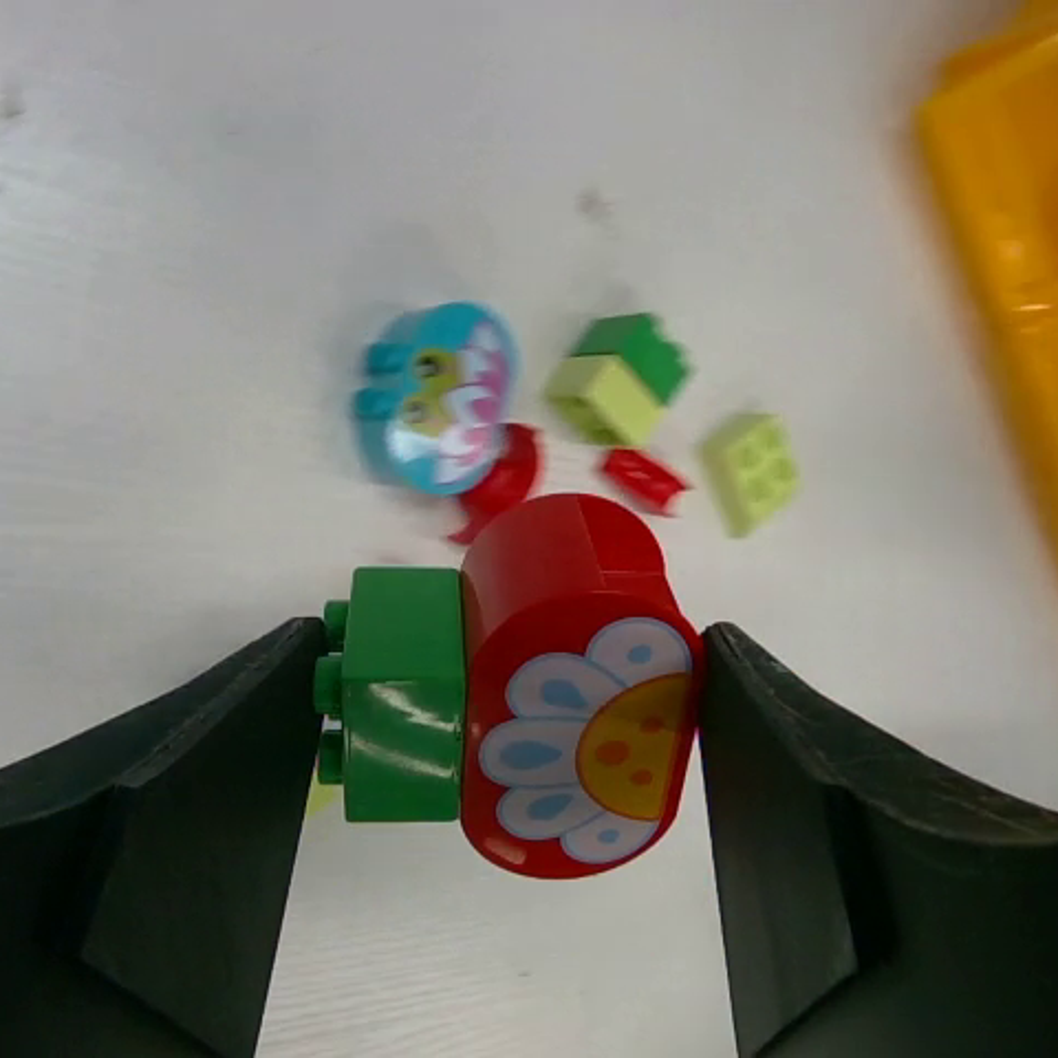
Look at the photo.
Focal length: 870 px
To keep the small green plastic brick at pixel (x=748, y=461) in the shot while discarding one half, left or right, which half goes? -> left
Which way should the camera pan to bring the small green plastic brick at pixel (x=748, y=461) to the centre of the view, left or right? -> right
